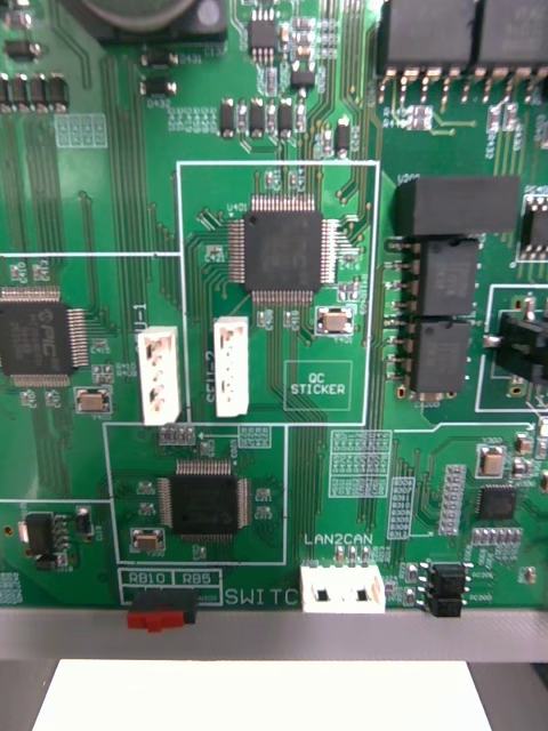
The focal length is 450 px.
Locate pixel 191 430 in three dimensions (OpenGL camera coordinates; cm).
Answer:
(-4.0, -3.3, -23.6)

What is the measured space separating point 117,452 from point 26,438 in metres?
0.049

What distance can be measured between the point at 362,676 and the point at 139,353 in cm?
23.3

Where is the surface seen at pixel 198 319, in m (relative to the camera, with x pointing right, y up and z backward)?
(-0.034, 0.023, -0.219)

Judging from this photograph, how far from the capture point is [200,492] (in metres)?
0.245

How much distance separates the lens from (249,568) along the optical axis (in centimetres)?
25.9

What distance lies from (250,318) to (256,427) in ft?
0.191

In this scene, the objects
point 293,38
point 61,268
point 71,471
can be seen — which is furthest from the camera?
point 71,471

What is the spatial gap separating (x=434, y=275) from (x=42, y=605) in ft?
0.940

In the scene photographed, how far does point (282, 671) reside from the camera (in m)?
0.267

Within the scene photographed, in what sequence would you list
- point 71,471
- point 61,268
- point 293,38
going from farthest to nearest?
1. point 71,471
2. point 61,268
3. point 293,38

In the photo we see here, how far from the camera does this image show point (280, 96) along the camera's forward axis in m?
0.192

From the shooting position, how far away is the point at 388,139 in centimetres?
19.6

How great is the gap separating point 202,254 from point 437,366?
0.405 ft

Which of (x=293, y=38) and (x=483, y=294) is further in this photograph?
(x=483, y=294)

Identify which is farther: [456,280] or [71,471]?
[71,471]

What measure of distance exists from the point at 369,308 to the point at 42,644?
27.3cm

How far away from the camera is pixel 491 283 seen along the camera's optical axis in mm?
214

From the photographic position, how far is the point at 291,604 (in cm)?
26.6

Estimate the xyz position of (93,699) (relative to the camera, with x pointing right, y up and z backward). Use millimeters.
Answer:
(-104, -198, -264)

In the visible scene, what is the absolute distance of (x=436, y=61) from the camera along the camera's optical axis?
0.179 meters

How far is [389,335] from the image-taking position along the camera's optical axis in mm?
221

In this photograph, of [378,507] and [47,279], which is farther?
[378,507]
